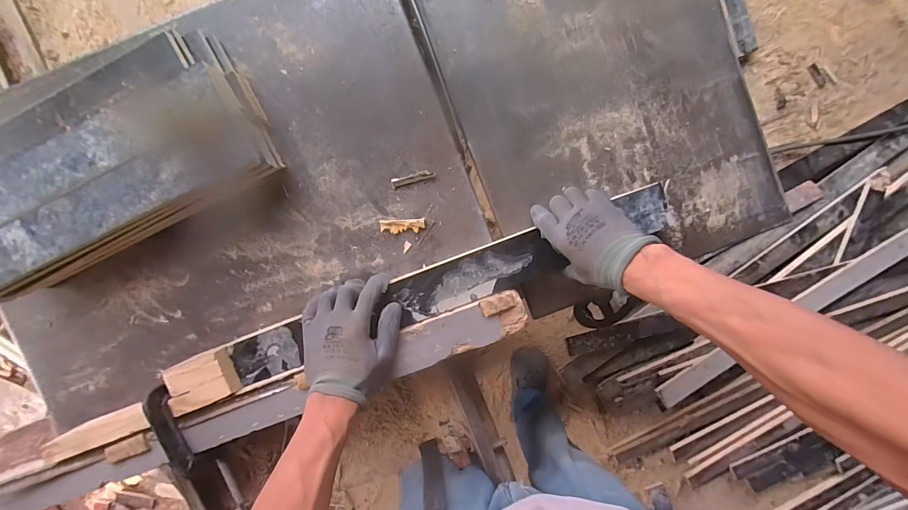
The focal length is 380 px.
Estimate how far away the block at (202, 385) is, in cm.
51.1
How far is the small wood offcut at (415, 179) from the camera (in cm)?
53.5
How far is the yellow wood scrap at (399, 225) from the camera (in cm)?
54.0
